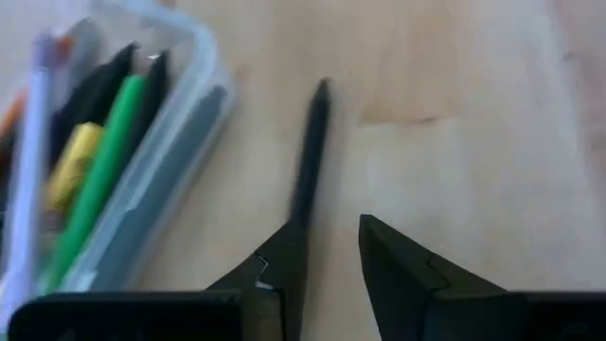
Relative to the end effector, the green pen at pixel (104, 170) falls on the left.
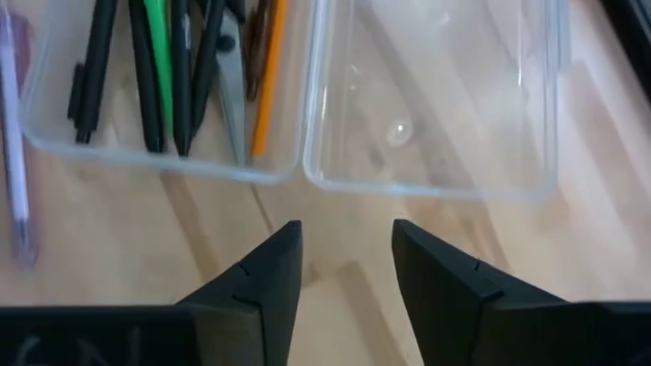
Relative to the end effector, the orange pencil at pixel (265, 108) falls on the left.
